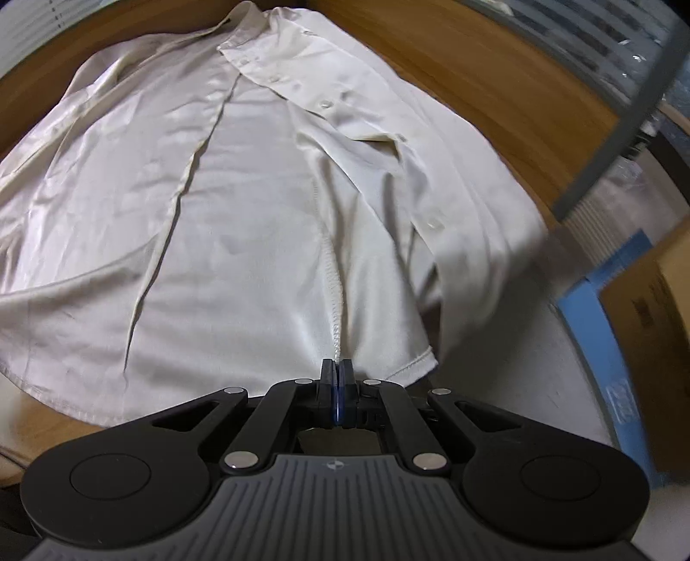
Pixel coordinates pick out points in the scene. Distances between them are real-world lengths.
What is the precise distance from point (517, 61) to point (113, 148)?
1.423 feet

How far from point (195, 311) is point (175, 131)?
0.216 m

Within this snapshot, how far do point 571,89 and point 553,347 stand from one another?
321mm

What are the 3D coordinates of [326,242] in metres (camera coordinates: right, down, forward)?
(-0.006, -0.032, 0.223)

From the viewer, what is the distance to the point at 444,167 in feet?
0.817

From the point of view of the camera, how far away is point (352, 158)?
255mm

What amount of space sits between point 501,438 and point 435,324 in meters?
0.176

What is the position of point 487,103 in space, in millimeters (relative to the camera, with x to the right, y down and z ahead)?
(155, -189, 263)

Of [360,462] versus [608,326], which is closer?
[360,462]

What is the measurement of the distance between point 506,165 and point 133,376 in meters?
0.372

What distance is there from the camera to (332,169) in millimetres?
254

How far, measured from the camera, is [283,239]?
0.235m

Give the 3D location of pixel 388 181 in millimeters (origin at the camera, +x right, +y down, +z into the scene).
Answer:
(42, -85, 243)

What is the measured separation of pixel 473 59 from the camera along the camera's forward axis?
24.2cm

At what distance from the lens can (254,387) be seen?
193 millimetres

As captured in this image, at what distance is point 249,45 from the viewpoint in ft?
1.162

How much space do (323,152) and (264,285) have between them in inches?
5.05

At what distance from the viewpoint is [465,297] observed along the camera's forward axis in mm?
228

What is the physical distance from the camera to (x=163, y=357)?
0.201 m

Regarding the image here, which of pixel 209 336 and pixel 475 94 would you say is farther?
pixel 475 94

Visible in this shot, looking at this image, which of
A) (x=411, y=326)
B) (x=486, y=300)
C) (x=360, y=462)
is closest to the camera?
(x=360, y=462)

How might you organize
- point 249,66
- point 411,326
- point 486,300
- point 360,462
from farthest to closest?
point 249,66 → point 486,300 → point 411,326 → point 360,462
